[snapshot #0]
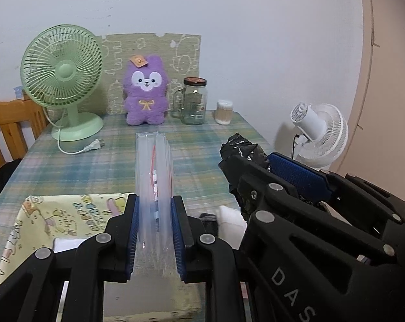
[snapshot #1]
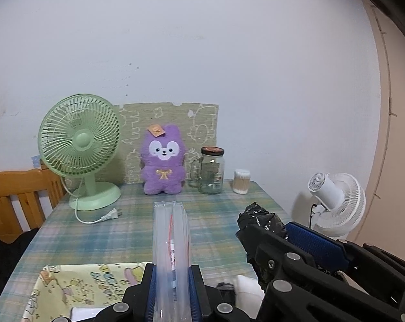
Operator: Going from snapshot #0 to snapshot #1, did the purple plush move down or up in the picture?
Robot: down
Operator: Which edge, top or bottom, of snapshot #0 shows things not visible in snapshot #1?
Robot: bottom
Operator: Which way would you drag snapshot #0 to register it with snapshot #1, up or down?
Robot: down
